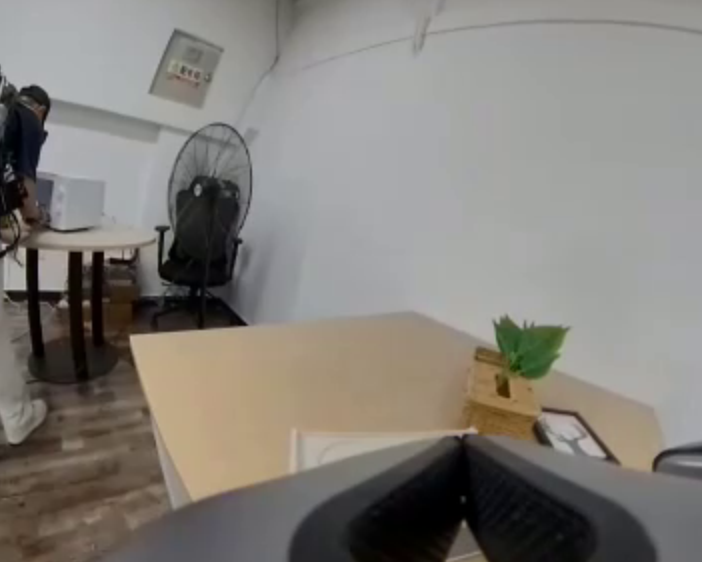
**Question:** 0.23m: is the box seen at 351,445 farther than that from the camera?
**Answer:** yes

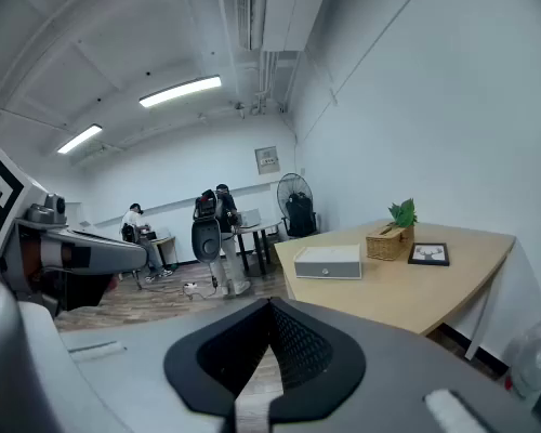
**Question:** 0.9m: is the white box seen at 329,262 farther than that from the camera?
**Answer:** no

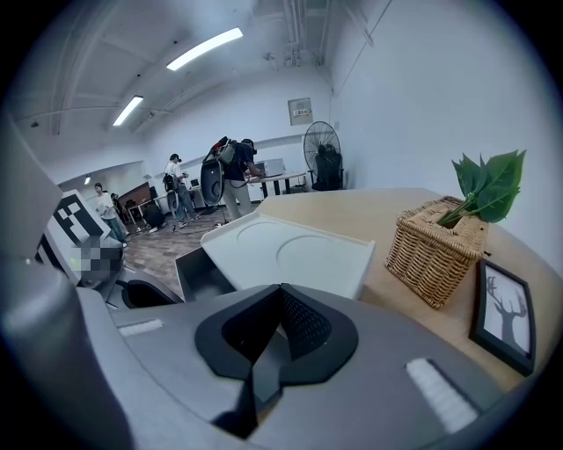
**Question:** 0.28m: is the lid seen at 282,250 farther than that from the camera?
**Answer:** no

